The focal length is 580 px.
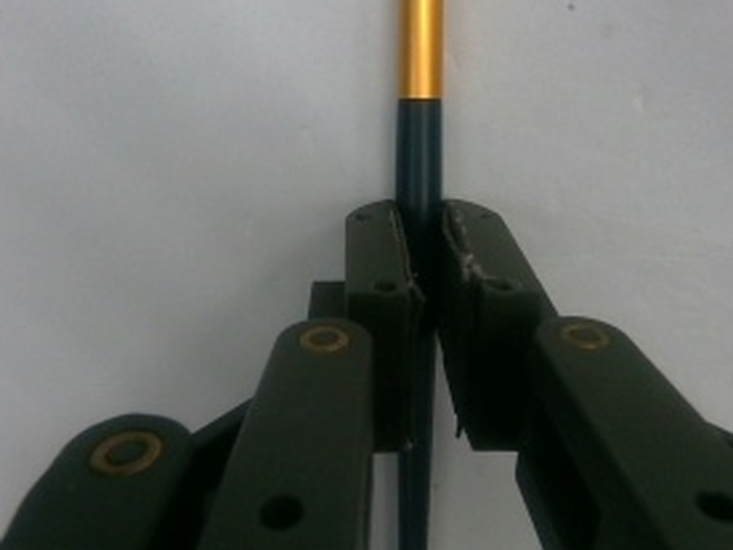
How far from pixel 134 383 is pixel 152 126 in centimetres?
4.9

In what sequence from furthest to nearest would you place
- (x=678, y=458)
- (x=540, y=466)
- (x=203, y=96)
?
(x=203, y=96)
(x=540, y=466)
(x=678, y=458)

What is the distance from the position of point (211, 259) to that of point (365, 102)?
1.57 inches

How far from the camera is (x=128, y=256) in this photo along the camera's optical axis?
106 millimetres

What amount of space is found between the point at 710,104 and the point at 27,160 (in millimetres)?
121

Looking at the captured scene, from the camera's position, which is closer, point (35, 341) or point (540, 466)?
point (540, 466)

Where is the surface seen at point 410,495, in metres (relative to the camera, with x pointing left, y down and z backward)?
(-0.008, 0.041, -0.109)

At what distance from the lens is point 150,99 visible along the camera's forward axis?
0.099 meters

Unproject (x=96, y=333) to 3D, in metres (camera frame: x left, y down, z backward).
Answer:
(0.051, 0.011, -0.110)

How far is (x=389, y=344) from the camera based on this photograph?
81 millimetres

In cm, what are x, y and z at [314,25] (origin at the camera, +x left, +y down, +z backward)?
(0.9, -4.2, -9.7)

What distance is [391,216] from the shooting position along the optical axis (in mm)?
96

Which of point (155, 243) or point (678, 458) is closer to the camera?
point (678, 458)

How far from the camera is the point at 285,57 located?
0.098 meters

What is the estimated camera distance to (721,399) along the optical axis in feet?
0.380

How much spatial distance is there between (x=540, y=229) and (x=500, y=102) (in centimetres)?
2.4

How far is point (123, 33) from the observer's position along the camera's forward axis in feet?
0.316

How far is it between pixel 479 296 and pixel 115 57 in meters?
0.073

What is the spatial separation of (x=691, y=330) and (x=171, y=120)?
0.347ft

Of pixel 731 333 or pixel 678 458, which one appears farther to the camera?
pixel 731 333

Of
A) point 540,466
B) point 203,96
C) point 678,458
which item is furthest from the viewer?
point 203,96

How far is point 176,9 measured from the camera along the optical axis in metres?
0.096

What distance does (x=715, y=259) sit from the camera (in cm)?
10.8
